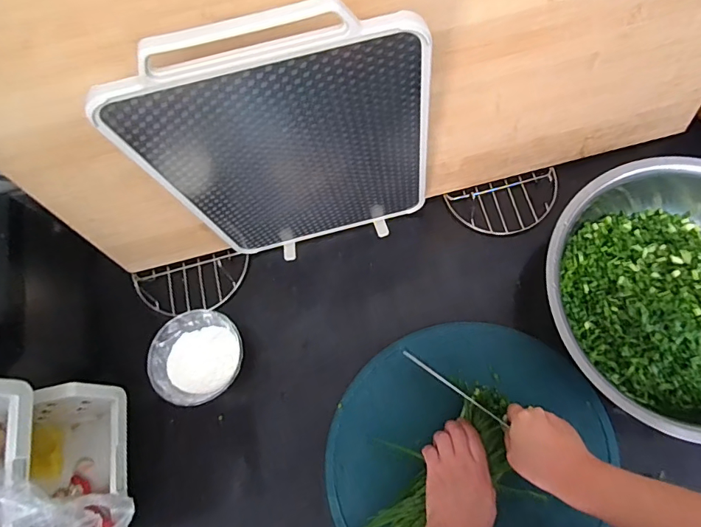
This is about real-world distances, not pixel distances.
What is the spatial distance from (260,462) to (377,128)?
17.64 inches

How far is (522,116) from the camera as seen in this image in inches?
21.95

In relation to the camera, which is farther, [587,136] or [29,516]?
[587,136]

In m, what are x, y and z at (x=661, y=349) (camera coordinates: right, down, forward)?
(0.373, 0.103, 0.498)

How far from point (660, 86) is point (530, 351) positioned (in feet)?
1.306

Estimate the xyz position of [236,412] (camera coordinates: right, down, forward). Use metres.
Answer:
(-0.153, 0.202, 0.623)

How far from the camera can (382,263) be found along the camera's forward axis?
65.7cm

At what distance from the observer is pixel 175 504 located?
60.8 cm

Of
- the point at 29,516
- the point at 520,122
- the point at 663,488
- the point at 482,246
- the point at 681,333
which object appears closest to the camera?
the point at 663,488

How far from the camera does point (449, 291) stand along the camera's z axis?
631 mm

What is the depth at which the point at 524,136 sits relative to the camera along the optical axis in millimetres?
589

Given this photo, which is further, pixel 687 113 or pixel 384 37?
pixel 687 113

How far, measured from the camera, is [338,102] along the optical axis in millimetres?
416

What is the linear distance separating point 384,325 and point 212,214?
10.58 inches

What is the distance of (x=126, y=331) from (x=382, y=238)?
43.6cm

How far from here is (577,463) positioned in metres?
0.409

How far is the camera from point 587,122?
591mm

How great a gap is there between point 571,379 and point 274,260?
45.2 centimetres

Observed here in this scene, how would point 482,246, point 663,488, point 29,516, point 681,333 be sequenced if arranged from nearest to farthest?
point 663,488 → point 29,516 → point 681,333 → point 482,246

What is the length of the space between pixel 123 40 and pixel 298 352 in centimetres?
41.2

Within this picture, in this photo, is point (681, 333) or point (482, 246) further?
point (482, 246)

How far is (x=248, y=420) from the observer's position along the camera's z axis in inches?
24.37

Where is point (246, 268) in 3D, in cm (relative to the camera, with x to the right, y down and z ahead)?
(-15.4, 0.7, 68.8)
